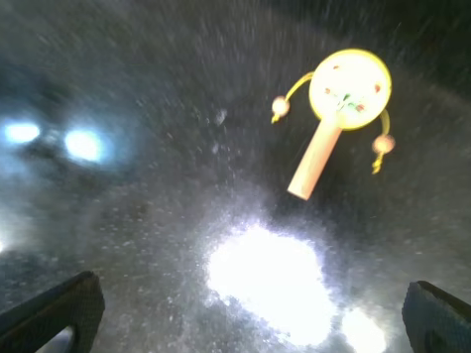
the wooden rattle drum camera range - 19.8 cm
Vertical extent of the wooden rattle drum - 1.5 cm
